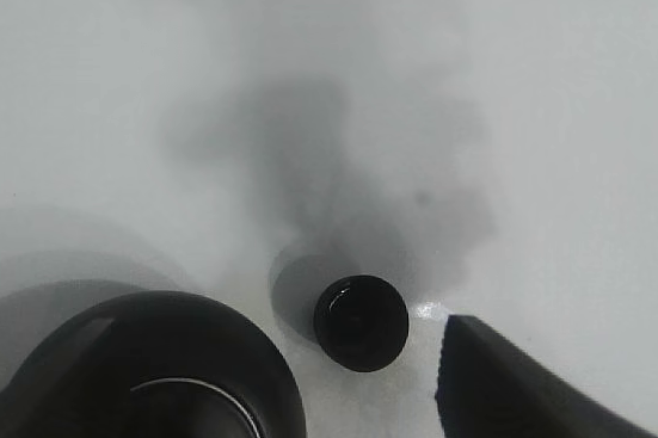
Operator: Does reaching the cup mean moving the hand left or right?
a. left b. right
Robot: b.
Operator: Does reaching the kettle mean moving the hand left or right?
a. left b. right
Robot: a.
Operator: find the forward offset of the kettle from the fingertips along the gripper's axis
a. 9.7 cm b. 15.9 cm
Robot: a.
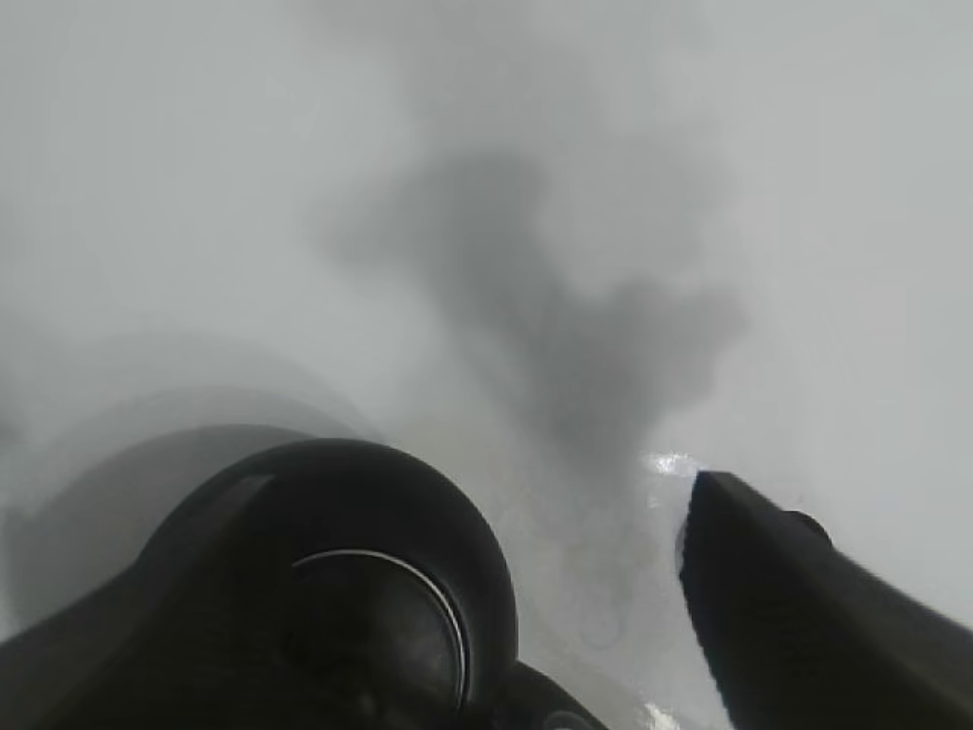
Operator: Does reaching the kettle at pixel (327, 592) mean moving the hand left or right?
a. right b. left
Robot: b.
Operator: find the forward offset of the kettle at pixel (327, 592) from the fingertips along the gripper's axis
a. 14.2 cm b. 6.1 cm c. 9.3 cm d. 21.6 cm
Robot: c.
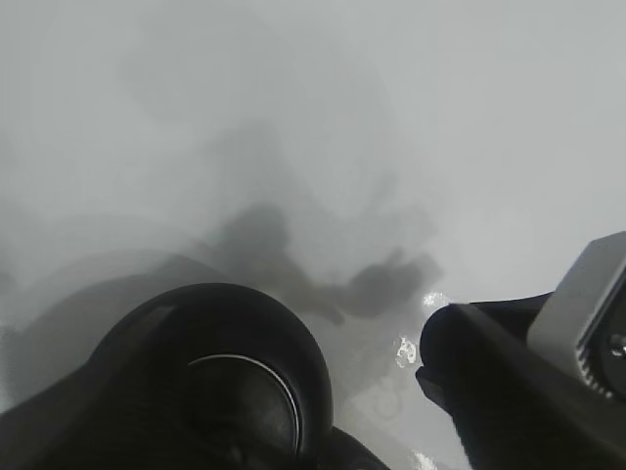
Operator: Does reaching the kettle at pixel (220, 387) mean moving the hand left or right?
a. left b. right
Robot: a.
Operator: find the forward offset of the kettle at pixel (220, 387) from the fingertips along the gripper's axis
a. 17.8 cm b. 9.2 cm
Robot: b.
